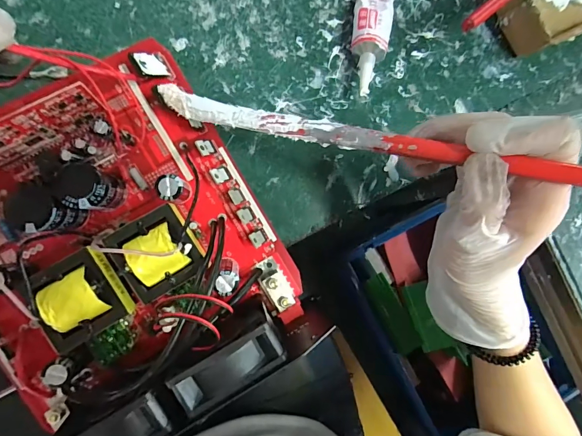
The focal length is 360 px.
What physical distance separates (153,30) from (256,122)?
0.110 meters

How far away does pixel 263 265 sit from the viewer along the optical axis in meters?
0.255

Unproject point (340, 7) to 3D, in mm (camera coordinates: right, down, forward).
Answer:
(36, -151, 260)

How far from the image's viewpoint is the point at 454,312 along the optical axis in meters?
0.235

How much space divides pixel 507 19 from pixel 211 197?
251 mm

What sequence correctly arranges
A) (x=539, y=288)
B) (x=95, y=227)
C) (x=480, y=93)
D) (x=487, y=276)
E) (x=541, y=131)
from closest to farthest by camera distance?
1. (x=541, y=131)
2. (x=487, y=276)
3. (x=95, y=227)
4. (x=480, y=93)
5. (x=539, y=288)

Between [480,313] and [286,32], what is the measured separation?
23.1 centimetres

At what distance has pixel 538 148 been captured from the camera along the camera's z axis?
0.506 feet

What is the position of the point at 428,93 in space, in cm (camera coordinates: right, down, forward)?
(10.4, -9.5, 26.8)

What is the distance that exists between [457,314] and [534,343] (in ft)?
0.197

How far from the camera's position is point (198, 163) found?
0.819 feet

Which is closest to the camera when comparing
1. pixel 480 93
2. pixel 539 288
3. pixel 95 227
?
pixel 95 227

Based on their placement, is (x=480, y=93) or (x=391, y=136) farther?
(x=480, y=93)

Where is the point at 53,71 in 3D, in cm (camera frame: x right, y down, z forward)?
(-14.8, -9.2, 24.0)

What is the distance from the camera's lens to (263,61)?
0.841 feet

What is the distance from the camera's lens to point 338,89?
262mm

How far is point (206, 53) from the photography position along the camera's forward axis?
9.94 inches

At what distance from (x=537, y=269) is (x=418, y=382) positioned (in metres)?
0.640

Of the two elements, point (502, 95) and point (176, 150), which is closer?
point (176, 150)

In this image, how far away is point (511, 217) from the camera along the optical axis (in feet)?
0.557

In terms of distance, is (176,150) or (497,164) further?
(176,150)

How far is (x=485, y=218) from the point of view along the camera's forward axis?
0.509ft

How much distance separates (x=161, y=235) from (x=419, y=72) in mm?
215
